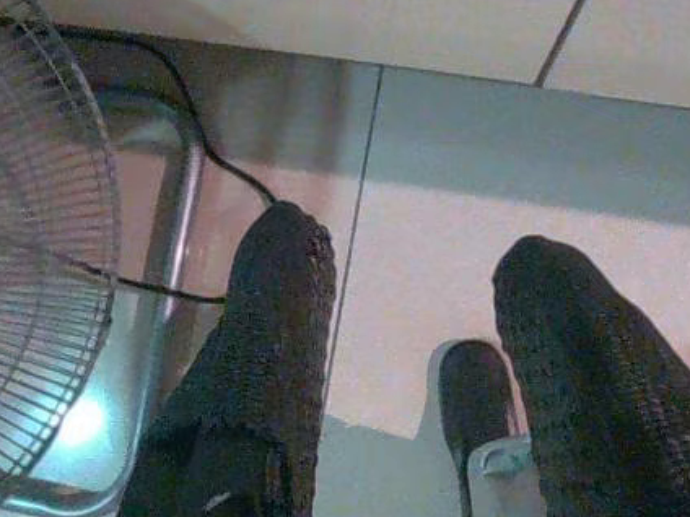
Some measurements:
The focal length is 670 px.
Operator: Does the camera see the point at (495, 199) at a greater distance than the point at (609, 25)?
Robot: Yes
Operator: Does the camera see the point at (656, 247) at a greater distance than the point at (539, 41)?
Robot: Yes
Operator: Does the camera see the point at (126, 430) at a greater distance than the point at (526, 324)?
Robot: Yes
